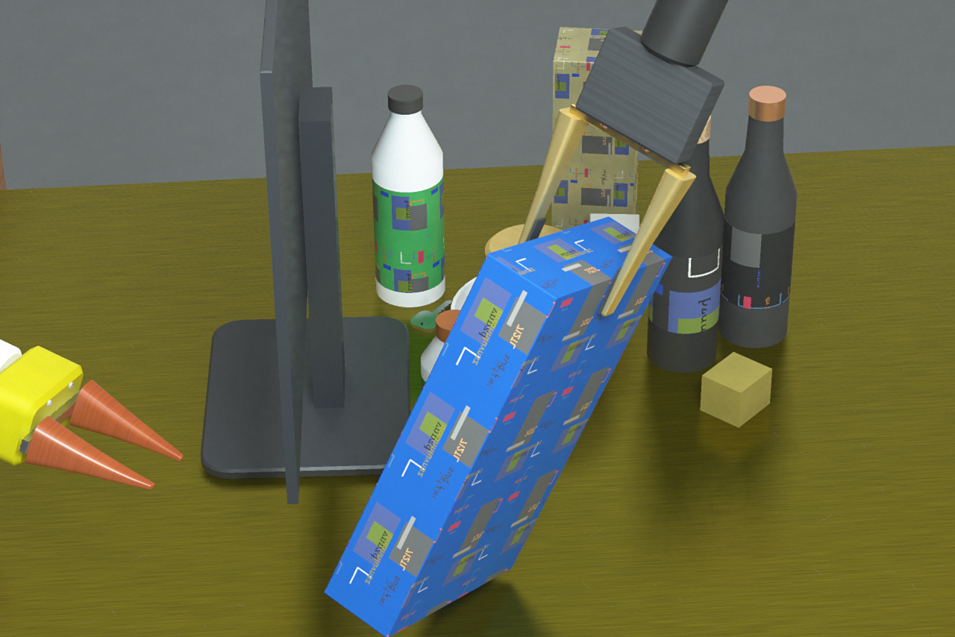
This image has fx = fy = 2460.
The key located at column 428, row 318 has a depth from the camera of 7.1 feet.
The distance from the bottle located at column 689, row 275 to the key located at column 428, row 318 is 0.8 feet.
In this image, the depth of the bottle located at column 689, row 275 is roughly 6.7 feet.
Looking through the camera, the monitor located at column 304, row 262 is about 6.5 feet away.
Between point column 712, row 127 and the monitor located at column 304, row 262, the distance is 6.7 feet.
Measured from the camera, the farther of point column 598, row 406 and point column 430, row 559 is point column 598, row 406.
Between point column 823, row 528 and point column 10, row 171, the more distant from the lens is point column 10, row 171.
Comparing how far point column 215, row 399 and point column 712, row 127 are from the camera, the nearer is point column 215, row 399.
